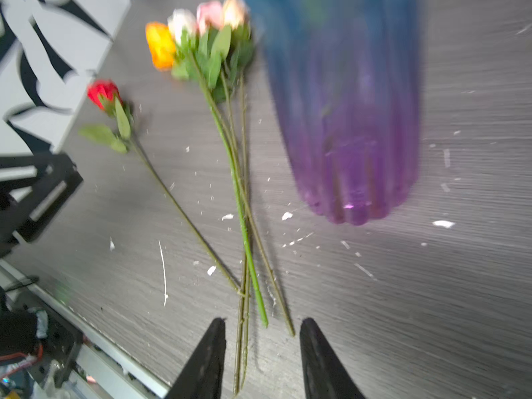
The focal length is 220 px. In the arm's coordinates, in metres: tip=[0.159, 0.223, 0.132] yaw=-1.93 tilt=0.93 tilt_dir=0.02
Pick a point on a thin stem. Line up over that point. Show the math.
Thin stem: at (136, 144)
Spot straight below the gripper: (326, 310)
Error right in the image: about -0.307 m
Error up in the image: about 0.251 m
Image right, in the arm's axes = (cos(yaw), sin(yaw)) = (cos(-1.93), sin(-1.93)) = (-0.352, -0.936)
Image up, in the arm's axes = (-sin(yaw), cos(yaw)) = (0.936, -0.352)
Move = error right * image right + error up * image up = -0.307 * (-0.352, -0.936) + 0.251 * (0.936, -0.352) = (0.343, 0.199) m
New position = tip + move = (0.159, 0.223) + (0.343, 0.199) = (0.502, 0.422) m
Length of the move = sqrt(0.343^2 + 0.199^2) = 0.397 m
Lined up already (within 0.02 m)? 0.397 >= 0.02, so no
